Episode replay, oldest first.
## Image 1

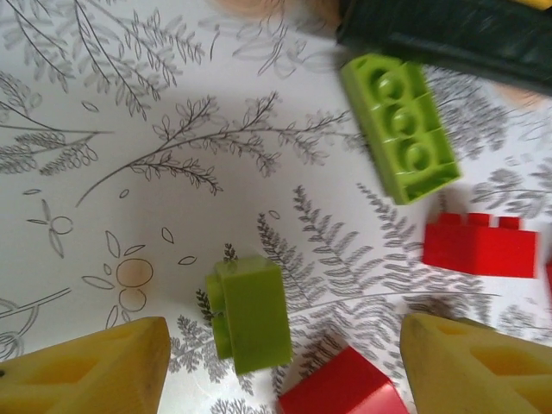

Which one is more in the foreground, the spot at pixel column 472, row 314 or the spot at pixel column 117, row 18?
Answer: the spot at pixel column 117, row 18
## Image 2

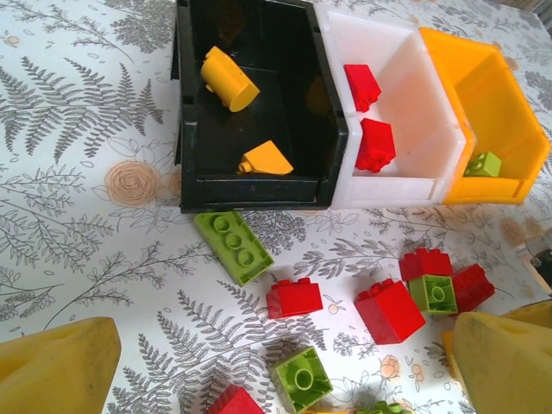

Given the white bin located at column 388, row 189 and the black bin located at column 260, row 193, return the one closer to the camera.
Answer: the black bin
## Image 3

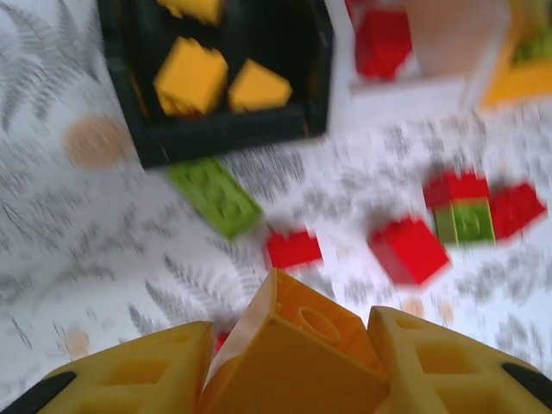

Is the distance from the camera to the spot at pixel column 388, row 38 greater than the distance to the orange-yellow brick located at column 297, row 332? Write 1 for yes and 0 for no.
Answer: 1
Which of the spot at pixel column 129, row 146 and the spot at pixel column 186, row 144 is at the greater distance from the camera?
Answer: the spot at pixel column 129, row 146
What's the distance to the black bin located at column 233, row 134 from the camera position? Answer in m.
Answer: approx. 0.207 m
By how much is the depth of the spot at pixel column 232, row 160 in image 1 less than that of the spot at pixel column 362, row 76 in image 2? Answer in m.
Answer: 0.218 m
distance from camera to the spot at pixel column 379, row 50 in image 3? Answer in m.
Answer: approx. 0.243 m
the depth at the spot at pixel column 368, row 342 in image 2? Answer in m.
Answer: approx. 0.274 m
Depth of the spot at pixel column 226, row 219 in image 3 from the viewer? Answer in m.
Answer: approx. 0.222 m
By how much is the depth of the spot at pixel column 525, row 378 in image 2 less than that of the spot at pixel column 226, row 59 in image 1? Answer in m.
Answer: 0.068 m
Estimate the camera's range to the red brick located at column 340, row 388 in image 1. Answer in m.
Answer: approx. 0.125 m
